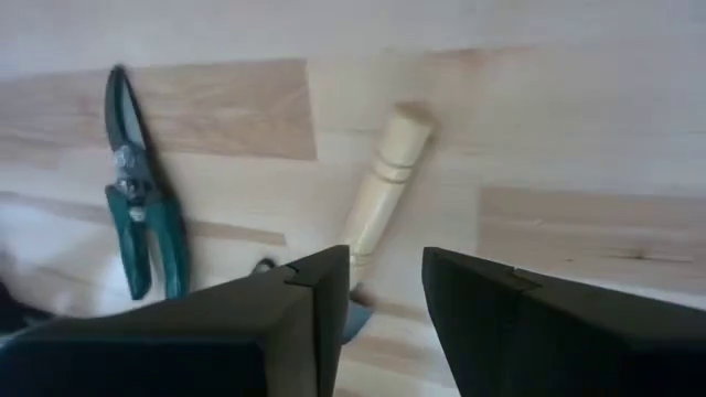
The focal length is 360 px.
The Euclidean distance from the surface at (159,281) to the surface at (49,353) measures 25 cm.
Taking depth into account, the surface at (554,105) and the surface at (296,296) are 11 cm apart.
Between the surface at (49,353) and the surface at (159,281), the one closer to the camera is the surface at (49,353).
